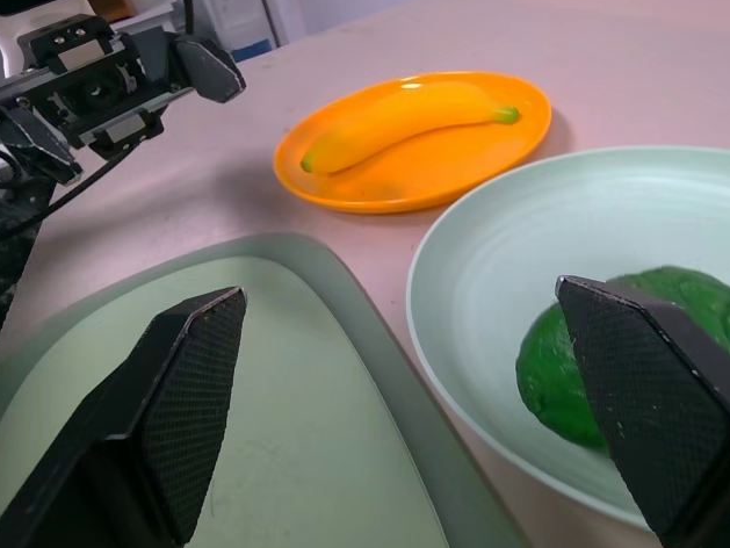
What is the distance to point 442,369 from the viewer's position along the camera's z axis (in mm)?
168

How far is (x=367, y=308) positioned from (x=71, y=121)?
0.17 metres

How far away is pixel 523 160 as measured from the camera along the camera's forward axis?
29.0cm

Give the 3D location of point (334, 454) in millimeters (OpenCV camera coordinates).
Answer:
(-11, 67, 170)

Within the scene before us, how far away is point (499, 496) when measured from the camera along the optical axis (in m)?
0.15

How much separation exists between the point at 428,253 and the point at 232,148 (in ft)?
0.93

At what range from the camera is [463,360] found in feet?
0.60

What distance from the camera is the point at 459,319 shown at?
202mm

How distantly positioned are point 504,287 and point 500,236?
1.40 inches

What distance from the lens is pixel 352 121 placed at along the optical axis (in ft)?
1.26

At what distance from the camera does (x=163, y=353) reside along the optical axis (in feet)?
0.22

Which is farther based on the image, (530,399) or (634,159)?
(634,159)

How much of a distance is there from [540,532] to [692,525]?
8.6 cm

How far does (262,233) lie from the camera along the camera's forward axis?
0.994ft

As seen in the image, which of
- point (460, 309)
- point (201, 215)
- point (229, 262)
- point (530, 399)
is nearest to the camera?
point (530, 399)

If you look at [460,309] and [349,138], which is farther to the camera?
[349,138]

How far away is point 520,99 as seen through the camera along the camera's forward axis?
1.085 ft

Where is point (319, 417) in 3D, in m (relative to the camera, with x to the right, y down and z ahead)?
(-0.018, 0.058, 0.184)

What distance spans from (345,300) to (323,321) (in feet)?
0.06

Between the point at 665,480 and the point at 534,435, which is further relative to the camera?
the point at 534,435

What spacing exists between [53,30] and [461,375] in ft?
0.80

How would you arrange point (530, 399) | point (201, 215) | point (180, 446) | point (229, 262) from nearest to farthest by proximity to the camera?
point (180, 446) → point (530, 399) → point (229, 262) → point (201, 215)

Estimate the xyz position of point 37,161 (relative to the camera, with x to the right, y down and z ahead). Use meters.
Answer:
(-0.128, -0.044, 0.176)
